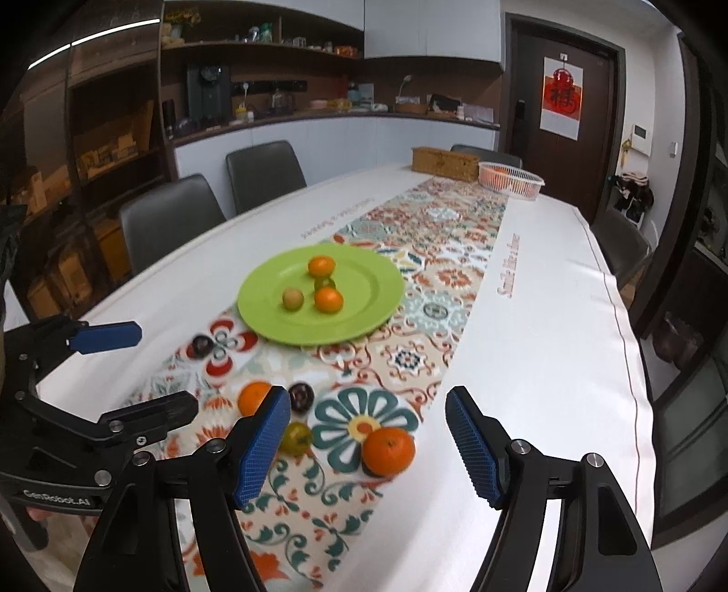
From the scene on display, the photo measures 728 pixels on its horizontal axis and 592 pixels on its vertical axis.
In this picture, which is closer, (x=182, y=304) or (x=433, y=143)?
(x=182, y=304)

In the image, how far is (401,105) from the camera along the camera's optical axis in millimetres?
1719

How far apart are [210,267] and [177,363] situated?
22.6 cm

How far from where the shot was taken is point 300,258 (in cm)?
42.3

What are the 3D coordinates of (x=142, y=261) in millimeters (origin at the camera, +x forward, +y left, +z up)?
(696, 750, 174)

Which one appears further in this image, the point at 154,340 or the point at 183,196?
the point at 183,196

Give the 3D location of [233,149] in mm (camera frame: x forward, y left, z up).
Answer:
(960, 582, 710)

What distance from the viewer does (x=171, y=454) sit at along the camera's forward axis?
191 mm

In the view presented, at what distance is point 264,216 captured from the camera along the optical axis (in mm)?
622

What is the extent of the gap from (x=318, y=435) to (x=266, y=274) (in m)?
0.255

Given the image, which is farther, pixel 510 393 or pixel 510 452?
pixel 510 393

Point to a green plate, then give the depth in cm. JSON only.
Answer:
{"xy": [378, 314], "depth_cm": 31.6}

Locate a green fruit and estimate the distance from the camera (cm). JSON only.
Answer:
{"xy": [297, 437], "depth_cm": 20.1}

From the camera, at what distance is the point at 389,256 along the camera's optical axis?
45.9cm

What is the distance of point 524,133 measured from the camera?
164.0 cm

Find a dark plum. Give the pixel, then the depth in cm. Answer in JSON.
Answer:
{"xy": [301, 396], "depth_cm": 23.2}

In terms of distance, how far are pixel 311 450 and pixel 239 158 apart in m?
1.182

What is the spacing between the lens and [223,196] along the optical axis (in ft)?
3.327

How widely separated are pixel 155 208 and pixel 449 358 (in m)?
0.995

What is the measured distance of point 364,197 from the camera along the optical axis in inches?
28.26
